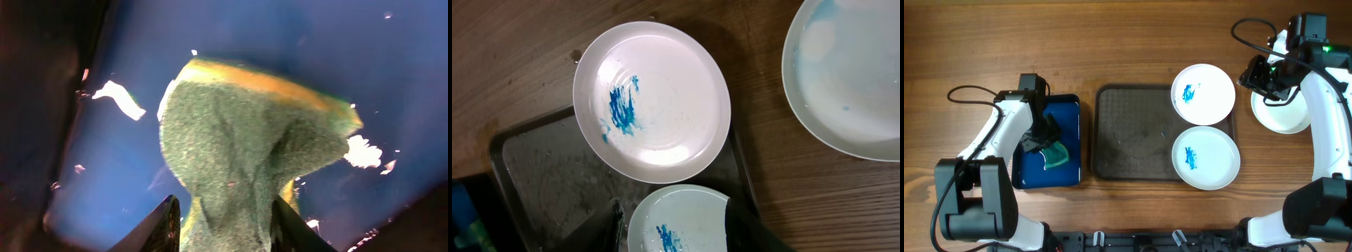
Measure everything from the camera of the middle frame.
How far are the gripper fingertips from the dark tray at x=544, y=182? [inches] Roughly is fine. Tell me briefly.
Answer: Looks like 14 inches.
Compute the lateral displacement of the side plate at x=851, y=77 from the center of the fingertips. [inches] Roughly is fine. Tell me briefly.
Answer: Estimate: 7 inches to the right.
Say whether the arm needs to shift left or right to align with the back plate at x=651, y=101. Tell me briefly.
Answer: My answer: left.
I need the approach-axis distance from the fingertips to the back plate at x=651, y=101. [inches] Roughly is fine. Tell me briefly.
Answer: Something like 7 inches.
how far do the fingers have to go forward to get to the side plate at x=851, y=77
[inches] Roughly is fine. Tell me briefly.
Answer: 6 inches more.
